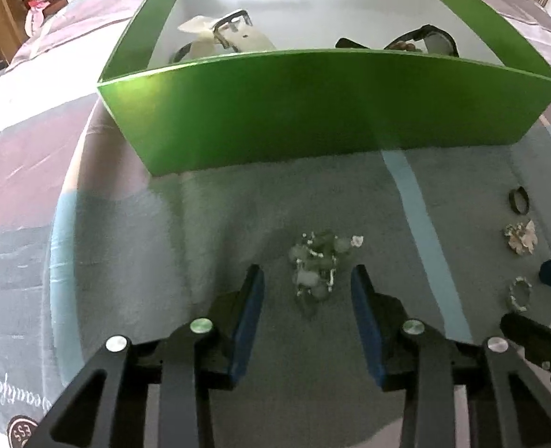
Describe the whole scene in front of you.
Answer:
An open green box with a pale interior sits at the top of the view, with a few items inside, including something whitish on the left and something dark on the right. In front of it, a small cluster of greyish and pale beads or stones lies on a grey striped cloth, between the black gripper fingers. A few more small items, including ring-shaped ones, lie near the right edge.
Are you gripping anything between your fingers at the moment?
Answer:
No, your fingers are apart and nothing is gripped between them.
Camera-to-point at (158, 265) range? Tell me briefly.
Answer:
The point at (158, 265) sits 13.8cm from the camera.
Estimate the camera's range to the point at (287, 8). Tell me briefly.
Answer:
The point at (287, 8) is at a depth of 23.4cm.
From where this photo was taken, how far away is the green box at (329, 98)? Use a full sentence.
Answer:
The camera sees the green box at (329, 98) at a depth of 12.0cm.
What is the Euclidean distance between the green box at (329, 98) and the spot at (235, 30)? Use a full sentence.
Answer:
Going straight from the green box at (329, 98) to the spot at (235, 30) covers 6.5cm.
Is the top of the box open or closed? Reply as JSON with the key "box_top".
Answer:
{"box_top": "open"}
